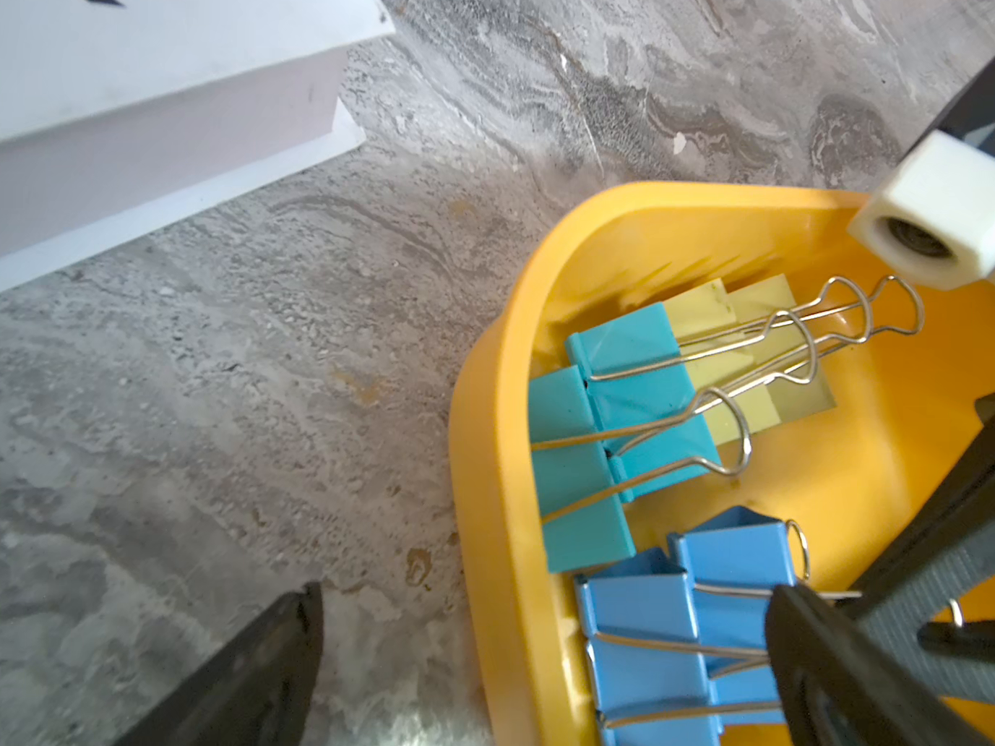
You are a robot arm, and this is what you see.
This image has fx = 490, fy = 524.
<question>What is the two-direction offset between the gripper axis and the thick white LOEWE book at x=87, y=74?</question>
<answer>left by 74 mm; up by 86 mm</answer>
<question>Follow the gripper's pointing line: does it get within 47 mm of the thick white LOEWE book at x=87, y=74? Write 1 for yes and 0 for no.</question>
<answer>0</answer>
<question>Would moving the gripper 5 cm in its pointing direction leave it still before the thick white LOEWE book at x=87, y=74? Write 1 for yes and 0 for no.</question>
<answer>0</answer>
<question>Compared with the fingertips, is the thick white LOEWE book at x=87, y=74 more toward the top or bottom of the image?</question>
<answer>top</answer>
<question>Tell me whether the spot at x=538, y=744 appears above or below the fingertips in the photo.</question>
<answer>below</answer>
